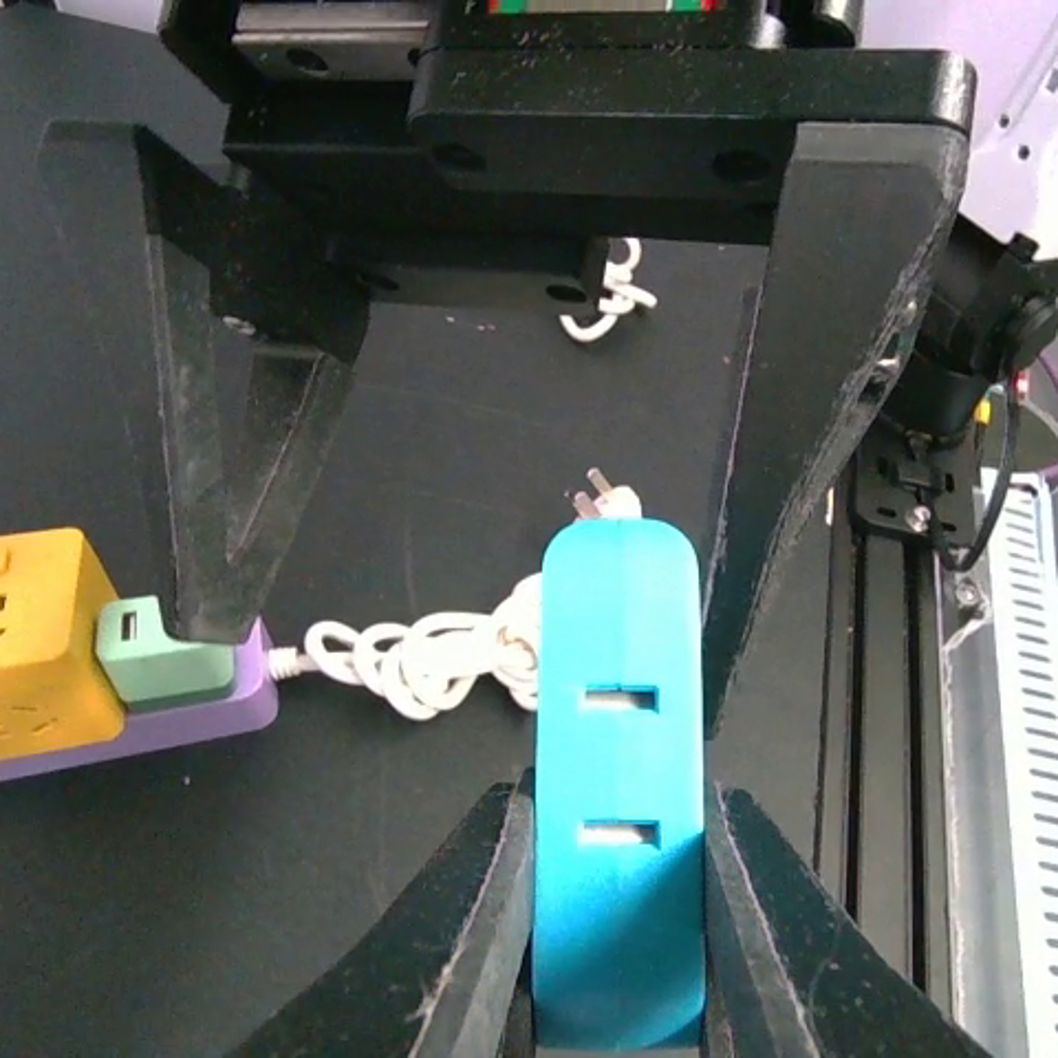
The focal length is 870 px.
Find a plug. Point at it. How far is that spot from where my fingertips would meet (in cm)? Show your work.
Where the fingertips would meet: at (620, 834), depth ≈ 9.6 cm
Plug: at (7, 684), depth ≈ 28.5 cm
Ahead = object depth - fingertip depth = 28.5 - 9.6 = 18.9 cm
Right of the fingertips ≈ -20.3 cm
Down from the fingertips ≈ 1.7 cm
Distance = sqrt(ahead^2 + right^2 + down^2) = sqrt(18.9^2 + (-20.3)^2 + 1.7^2) = 27.8 cm
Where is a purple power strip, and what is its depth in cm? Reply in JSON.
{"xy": [184, 726], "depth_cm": 35.2}
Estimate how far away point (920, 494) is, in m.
0.49
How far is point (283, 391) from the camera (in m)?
0.16
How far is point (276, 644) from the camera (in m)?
0.40
